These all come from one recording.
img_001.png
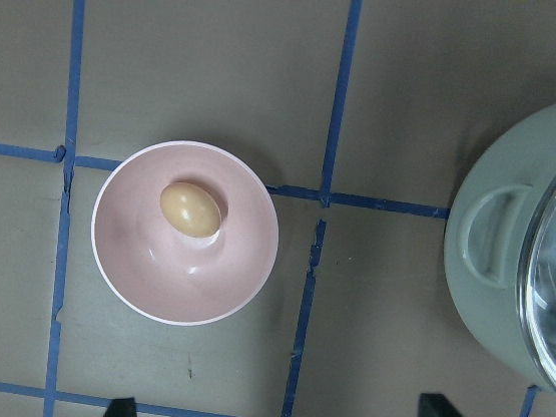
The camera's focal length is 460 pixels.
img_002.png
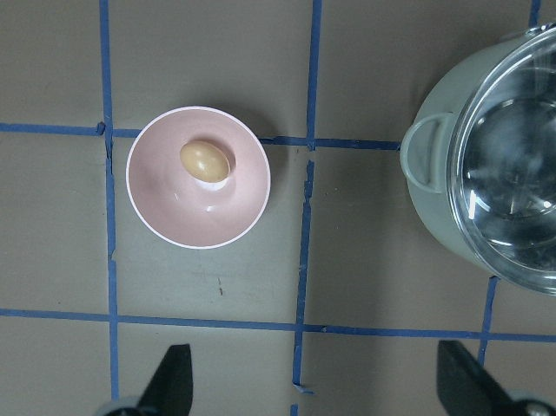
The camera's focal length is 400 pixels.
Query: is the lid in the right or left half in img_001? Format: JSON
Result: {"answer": "right"}
